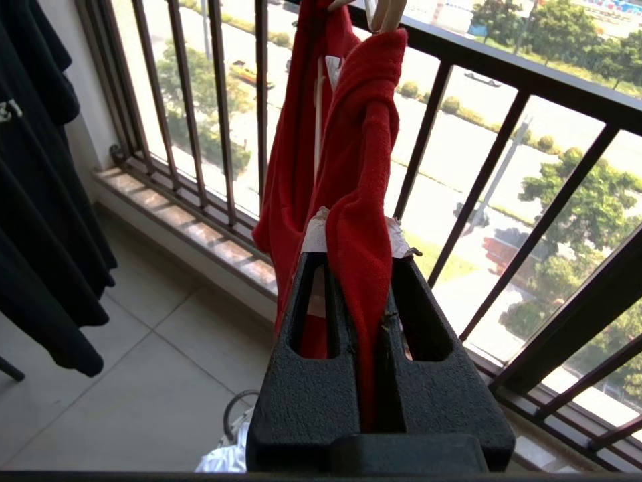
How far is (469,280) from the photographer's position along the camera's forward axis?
0.993 meters

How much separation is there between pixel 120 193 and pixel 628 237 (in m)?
1.455

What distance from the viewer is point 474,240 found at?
2.982 ft

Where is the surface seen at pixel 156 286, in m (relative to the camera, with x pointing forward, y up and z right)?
(1.594, -0.166, -0.612)

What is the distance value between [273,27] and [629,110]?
615mm

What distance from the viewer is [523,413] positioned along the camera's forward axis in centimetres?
104.8

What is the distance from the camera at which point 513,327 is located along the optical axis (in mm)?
1021

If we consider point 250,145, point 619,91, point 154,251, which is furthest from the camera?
point 154,251

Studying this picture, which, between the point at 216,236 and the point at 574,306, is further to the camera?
the point at 216,236

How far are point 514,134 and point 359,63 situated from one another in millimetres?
671

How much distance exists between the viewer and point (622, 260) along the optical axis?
71.8 cm

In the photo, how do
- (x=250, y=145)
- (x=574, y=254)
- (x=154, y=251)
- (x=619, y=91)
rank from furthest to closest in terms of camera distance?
(x=154, y=251), (x=250, y=145), (x=574, y=254), (x=619, y=91)

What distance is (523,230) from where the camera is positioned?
82.6 centimetres

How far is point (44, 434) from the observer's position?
1251mm

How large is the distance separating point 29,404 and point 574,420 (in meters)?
1.522

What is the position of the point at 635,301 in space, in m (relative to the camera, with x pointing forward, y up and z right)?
(0.765, -0.107, 0.554)

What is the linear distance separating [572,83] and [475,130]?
0.611ft

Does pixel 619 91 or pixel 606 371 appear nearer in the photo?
pixel 619 91

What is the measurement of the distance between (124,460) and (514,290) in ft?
3.724

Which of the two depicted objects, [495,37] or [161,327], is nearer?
[495,37]

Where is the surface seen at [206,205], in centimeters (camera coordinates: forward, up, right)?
(142.8, 12.0, -38.3)

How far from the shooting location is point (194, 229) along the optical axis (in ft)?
4.641

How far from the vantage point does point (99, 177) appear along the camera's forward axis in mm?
1531
